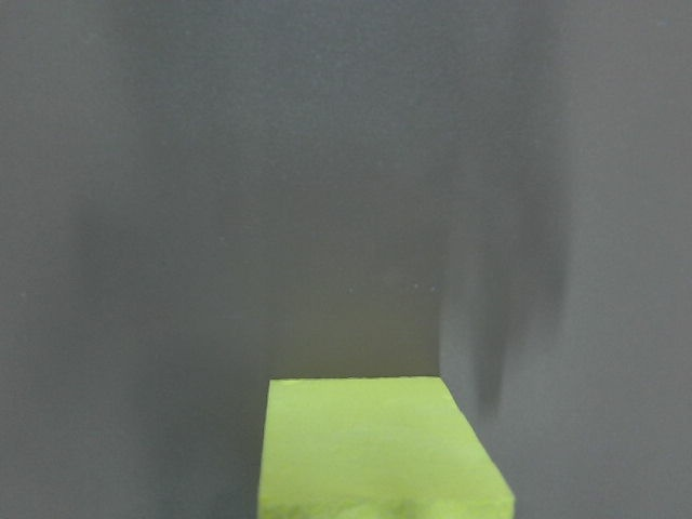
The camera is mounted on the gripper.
[request] Depth of the surface at (559, 462) from the viewer in mm?
[reply] 195
[request] how far is it the surface at (223, 288) to the surface at (661, 268)
[mm]
[reply] 155
[request] Depth to the surface at (661, 268), please. [mm]
[reply] 180
